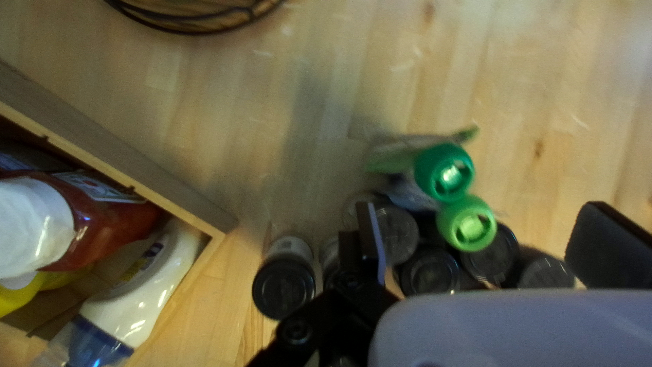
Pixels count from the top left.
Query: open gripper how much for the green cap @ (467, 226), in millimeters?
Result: 31
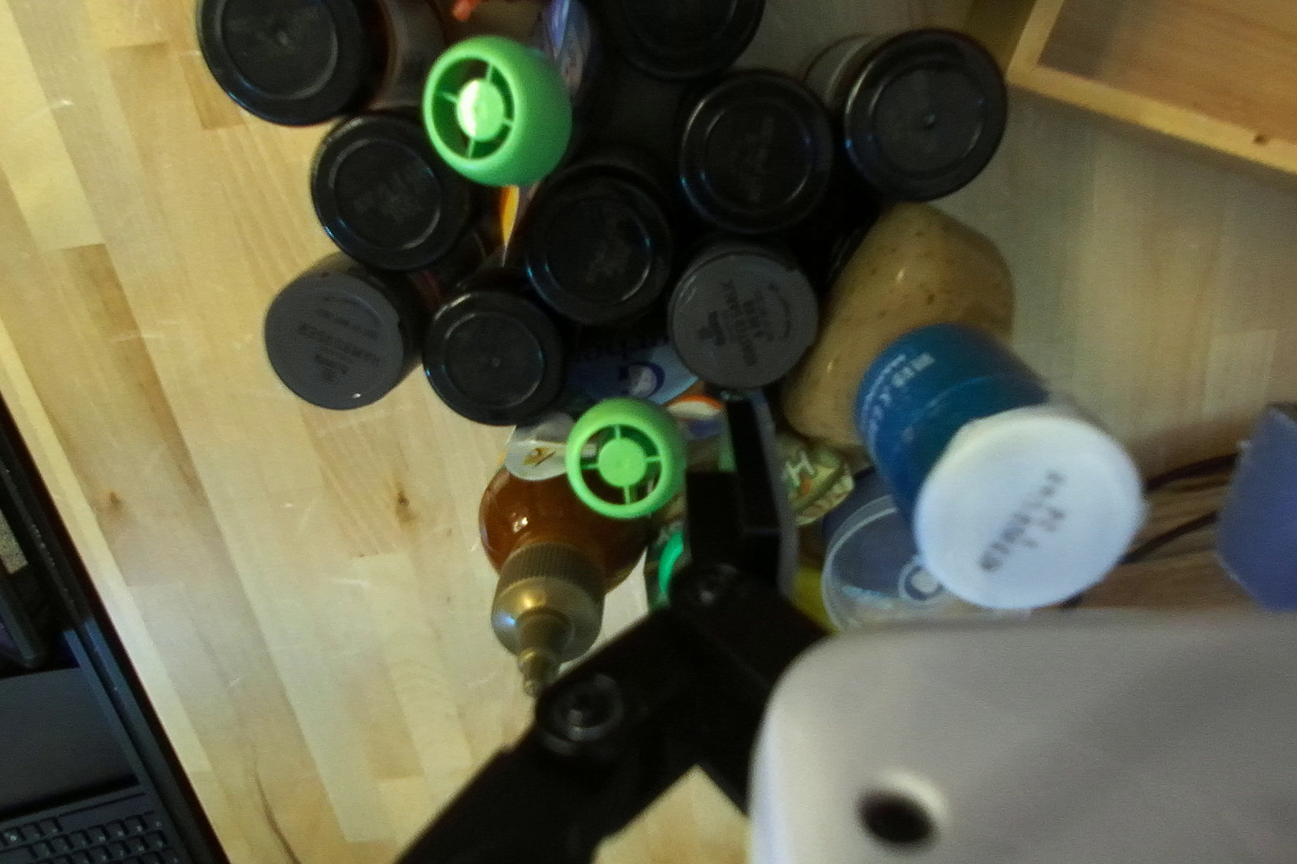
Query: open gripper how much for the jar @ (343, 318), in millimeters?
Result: 47
